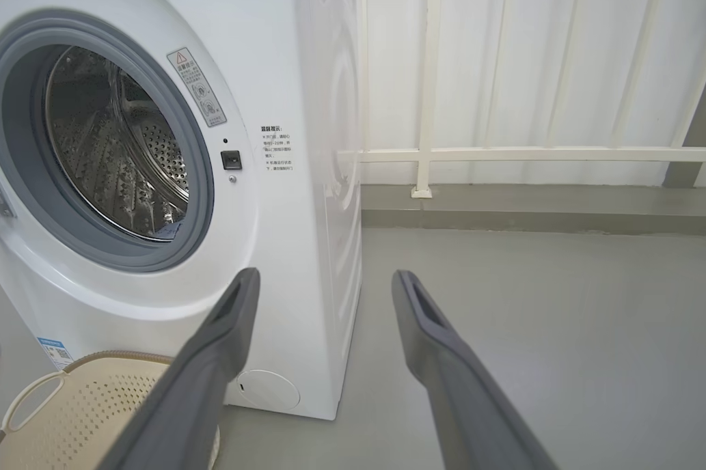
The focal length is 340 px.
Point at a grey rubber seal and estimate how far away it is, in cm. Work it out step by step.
Pixel: (34, 40)
Endpoints: (12, 23), (183, 260)
Size in pixels = √((183 - 12)² + (260 - 23)²) = 292 px
True size ≈ 32.3 cm
Depth = focal length · true size / size in pixels = 340 · 32.3 / 292 = 37.6 cm
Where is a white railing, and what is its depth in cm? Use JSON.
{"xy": [614, 151], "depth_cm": 96.3}
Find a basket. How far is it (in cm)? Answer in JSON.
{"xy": [65, 436], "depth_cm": 50.7}
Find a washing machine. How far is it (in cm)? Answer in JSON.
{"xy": [61, 149], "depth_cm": 50.1}
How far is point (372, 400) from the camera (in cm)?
57.2
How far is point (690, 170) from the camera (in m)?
1.03
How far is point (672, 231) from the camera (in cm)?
92.6
